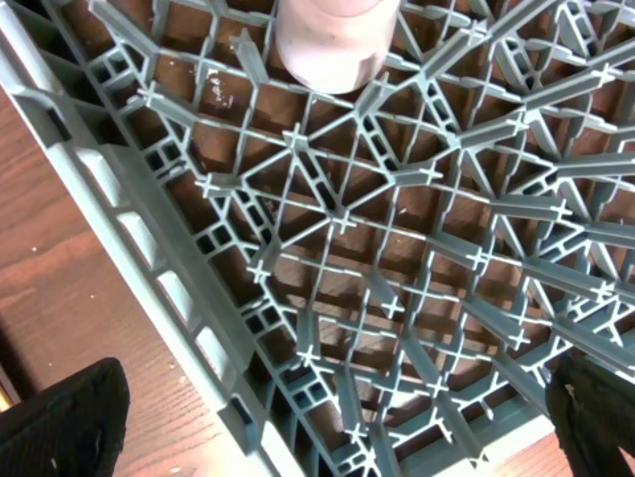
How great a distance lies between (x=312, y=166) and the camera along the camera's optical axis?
0.994 ft

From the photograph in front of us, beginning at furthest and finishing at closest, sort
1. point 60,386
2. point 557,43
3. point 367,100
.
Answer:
1. point 557,43
2. point 367,100
3. point 60,386

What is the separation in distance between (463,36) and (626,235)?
17.3 cm

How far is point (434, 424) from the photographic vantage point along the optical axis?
325 mm

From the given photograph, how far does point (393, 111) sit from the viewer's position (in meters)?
0.301

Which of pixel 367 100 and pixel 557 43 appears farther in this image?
pixel 557 43

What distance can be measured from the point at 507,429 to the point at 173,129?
323 millimetres

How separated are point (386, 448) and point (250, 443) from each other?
0.106m

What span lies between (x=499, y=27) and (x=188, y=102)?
0.219 meters

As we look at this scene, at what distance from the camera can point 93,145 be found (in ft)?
0.811

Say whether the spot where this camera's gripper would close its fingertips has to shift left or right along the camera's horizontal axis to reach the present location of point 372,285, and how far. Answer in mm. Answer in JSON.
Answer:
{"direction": "right", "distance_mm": 35}

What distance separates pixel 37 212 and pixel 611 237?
1.340 ft

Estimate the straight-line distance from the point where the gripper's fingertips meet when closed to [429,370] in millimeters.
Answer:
178

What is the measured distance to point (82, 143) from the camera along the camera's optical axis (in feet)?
0.777

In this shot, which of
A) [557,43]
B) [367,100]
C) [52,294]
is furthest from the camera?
[52,294]

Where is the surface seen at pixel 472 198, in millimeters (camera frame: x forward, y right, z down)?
(303, 111, -29)

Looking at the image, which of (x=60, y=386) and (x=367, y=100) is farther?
(x=367, y=100)

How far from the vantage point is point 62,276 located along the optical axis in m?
0.321

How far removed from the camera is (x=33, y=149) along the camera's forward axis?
0.310 metres

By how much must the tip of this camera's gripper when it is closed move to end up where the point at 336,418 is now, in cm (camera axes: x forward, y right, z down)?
(23.9, 1.2, 10.5)

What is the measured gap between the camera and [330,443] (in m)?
0.337

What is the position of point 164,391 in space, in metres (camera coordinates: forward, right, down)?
(0.334, -0.117, 0.118)

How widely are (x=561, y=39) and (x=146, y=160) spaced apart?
0.303m

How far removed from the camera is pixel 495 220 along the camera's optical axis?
30.8 cm

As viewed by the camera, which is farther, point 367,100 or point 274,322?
point 274,322

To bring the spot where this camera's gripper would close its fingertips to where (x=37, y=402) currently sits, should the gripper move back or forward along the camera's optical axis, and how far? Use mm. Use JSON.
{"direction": "back", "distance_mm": 20}

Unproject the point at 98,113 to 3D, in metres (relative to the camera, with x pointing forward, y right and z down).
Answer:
(0.276, -0.139, -0.080)
